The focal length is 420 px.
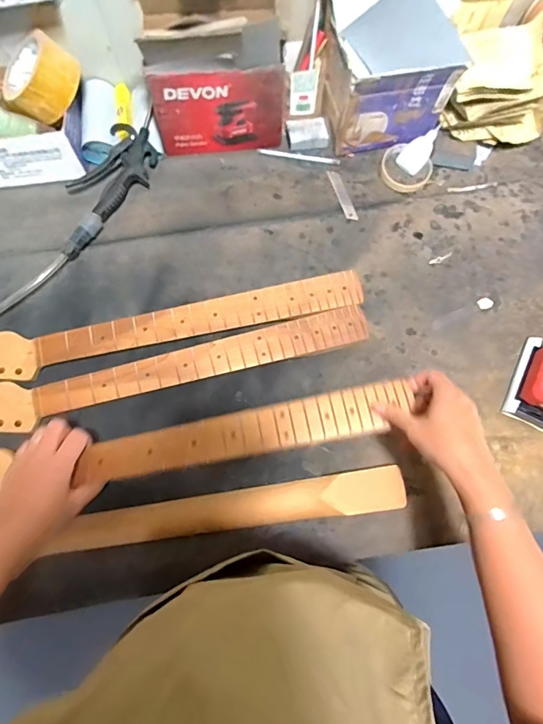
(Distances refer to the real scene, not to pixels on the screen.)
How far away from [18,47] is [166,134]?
22.4 cm

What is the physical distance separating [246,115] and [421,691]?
27.85 inches

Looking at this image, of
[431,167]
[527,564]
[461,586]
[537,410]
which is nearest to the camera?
[527,564]

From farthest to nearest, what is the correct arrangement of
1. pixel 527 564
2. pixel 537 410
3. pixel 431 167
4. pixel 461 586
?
pixel 431 167 → pixel 537 410 → pixel 461 586 → pixel 527 564

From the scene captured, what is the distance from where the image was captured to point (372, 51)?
598 millimetres

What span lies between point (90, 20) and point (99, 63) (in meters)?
0.062

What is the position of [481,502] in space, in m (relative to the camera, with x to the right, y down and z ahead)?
(0.191, 0.128, 0.380)

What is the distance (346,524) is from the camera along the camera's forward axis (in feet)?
1.864

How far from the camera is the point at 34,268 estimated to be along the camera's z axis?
642 mm

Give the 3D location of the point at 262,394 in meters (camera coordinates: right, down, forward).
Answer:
(-0.013, 0.048, 0.615)

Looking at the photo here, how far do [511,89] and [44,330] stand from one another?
31.59 inches

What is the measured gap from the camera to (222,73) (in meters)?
0.576

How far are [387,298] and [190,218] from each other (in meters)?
0.341

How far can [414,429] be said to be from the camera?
0.442 m

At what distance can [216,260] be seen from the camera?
65.4cm

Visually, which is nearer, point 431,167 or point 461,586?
point 461,586

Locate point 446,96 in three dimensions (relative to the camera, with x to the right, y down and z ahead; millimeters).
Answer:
(264, -402, 633)

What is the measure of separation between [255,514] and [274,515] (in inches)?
1.04

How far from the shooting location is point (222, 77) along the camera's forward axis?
1.907ft

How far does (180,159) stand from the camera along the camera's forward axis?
699 millimetres

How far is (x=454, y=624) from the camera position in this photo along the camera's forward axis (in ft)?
1.693

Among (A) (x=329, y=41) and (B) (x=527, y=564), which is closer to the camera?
(B) (x=527, y=564)

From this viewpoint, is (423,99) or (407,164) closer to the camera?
(423,99)
